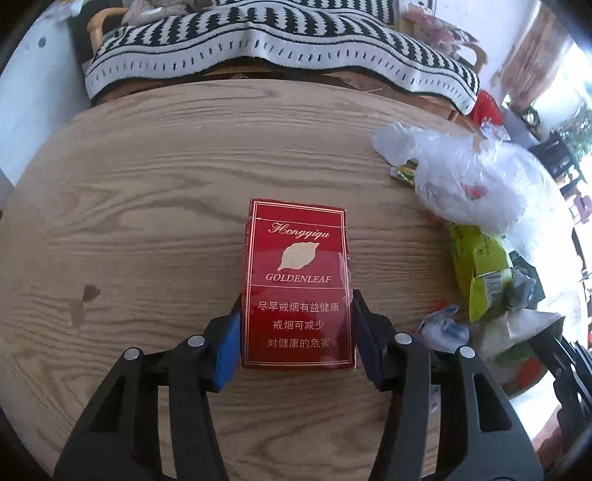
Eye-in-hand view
Say the depth of the point at 421,273. Use cm. Round it. Answer in JSON. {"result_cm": 16}
Checking: how far is the point at 177,165 from the point at 218,173, in cm? Round it. Answer in JSON. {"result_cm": 4}
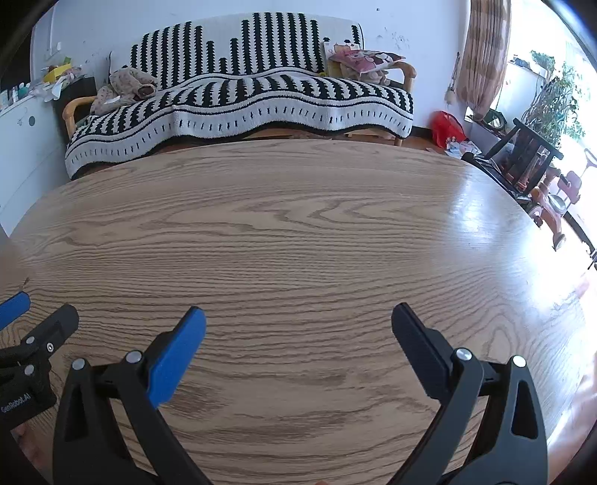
Say the depth of the point at 121,301. Use cm. Round it. Answer in JSON. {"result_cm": 15}
Checking: how far is the point at 411,420 from the point at 121,301, in cm? Round it. Answer in JSON. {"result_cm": 25}
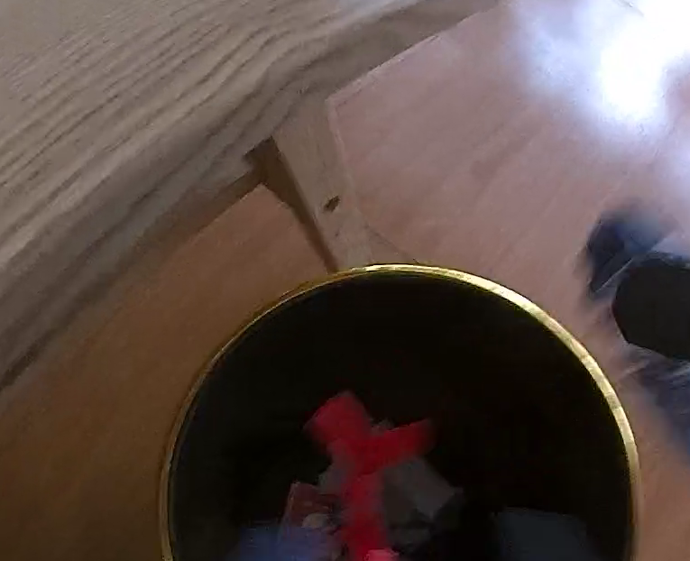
Say the depth of the point at 120,40. Use cm. Round it. Answer in JSON. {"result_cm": 9}
Checking: how far is the point at 347,131 from the point at 654,560, in cm? Round it. Answer in JSON. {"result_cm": 64}
